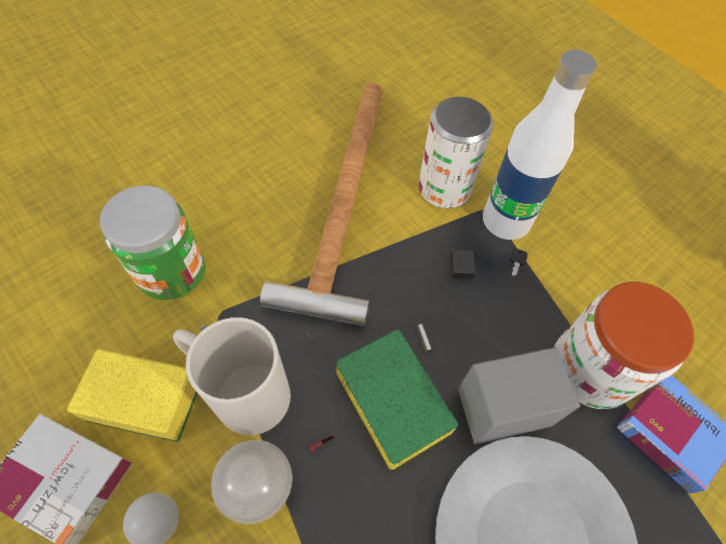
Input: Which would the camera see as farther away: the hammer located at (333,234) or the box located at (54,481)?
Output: the hammer
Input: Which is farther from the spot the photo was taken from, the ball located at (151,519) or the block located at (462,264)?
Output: the block
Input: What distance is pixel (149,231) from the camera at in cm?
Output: 49.3 centimetres
